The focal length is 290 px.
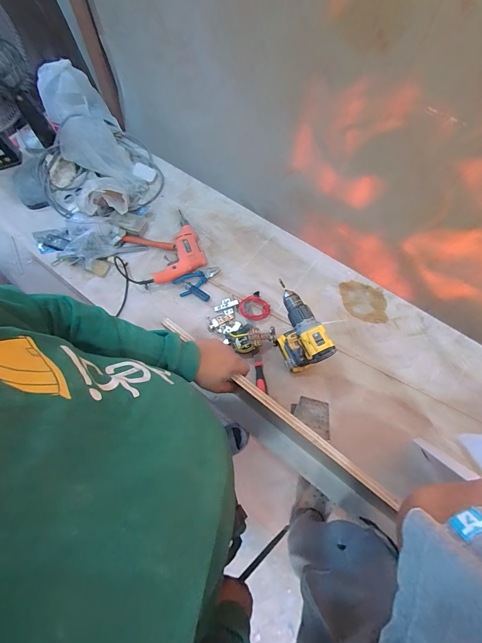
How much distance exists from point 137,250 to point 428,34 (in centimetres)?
90.7

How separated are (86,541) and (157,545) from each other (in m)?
0.05

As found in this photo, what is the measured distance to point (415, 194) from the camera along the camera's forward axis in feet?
2.42

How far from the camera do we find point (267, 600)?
114.9 cm

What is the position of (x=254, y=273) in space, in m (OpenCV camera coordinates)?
(0.045, -0.166, 0.971)

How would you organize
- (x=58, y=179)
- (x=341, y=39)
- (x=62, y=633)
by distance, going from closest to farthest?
(x=62, y=633)
(x=341, y=39)
(x=58, y=179)

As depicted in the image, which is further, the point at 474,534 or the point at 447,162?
the point at 447,162

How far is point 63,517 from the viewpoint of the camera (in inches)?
7.33

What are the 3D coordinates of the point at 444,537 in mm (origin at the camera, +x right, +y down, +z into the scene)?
(134, 140, 211)

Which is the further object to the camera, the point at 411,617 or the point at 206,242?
the point at 206,242

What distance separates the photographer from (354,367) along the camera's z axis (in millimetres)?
873

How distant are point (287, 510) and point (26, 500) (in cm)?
120.6

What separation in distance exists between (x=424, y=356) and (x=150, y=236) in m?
0.96

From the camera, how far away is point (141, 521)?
0.738 ft

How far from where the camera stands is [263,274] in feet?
3.18

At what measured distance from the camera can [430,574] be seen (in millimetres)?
213

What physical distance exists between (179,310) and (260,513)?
82.6cm

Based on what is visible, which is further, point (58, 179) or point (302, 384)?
point (58, 179)

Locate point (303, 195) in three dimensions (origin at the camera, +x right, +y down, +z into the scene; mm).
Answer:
(217, -447, 999)

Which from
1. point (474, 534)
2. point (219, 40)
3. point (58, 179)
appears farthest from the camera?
point (58, 179)

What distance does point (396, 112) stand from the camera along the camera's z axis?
1.984 ft

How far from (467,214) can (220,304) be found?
676 mm

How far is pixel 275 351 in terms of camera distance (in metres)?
0.89
